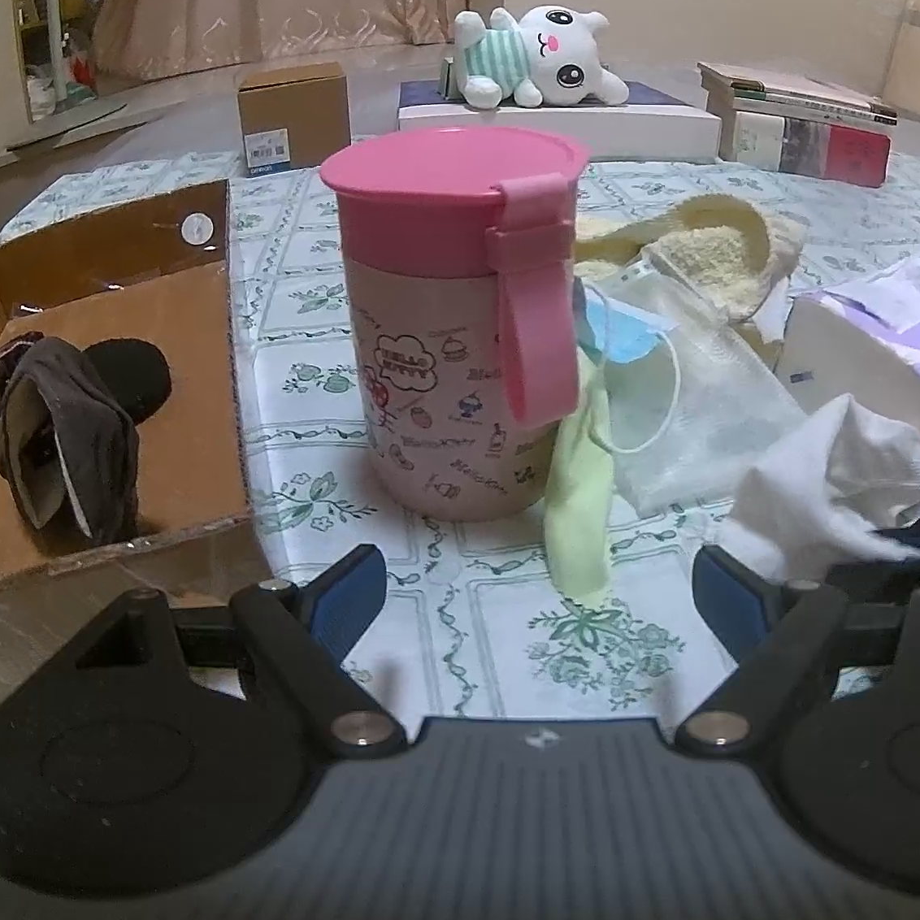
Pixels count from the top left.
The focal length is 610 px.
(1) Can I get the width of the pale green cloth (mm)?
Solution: 25 mm
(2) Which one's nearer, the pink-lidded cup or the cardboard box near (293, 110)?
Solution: the pink-lidded cup
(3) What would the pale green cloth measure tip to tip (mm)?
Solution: 91 mm
